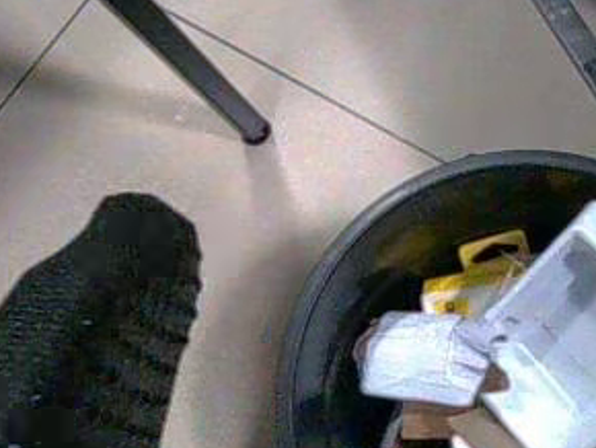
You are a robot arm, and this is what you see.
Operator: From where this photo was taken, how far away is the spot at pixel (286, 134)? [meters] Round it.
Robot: I'd estimate 0.76 m.
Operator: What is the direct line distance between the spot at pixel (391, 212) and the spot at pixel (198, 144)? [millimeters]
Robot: About 376 mm, straight-line.
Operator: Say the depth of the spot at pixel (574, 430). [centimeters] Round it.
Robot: Roughly 47 cm.
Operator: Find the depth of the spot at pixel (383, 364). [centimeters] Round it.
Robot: 49 cm, roughly.
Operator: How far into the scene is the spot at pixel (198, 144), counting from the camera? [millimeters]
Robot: That's 784 mm.
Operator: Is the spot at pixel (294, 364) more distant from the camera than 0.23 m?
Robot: yes
